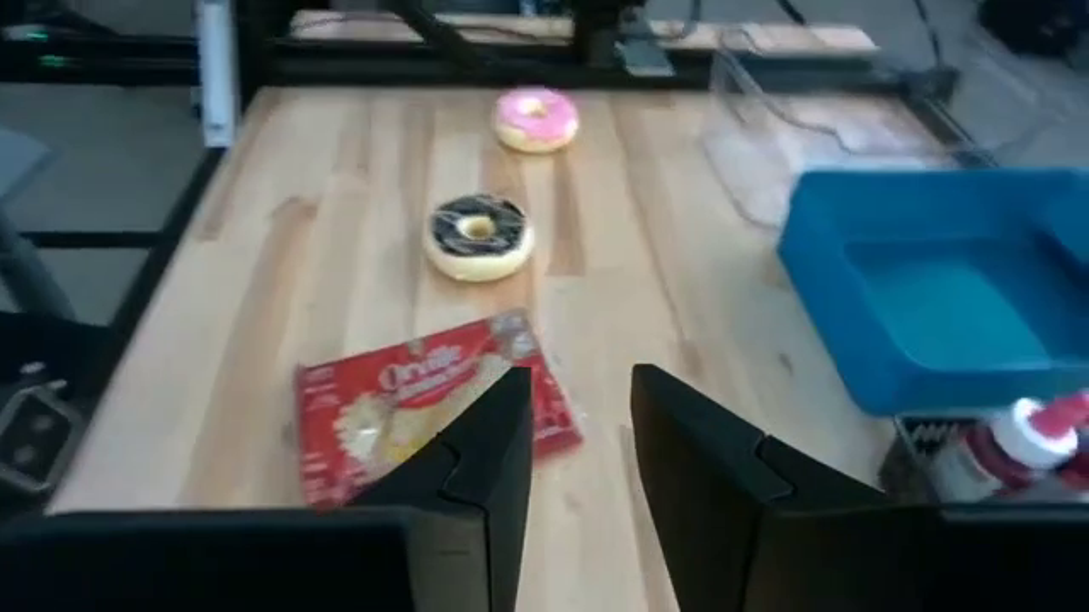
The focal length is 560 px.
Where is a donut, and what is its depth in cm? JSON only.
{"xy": [478, 232], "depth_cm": 42.4}
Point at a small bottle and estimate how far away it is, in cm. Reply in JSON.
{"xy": [1008, 451], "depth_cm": 25.4}
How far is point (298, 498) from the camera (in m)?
0.306
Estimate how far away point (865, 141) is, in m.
0.581
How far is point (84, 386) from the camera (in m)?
0.334
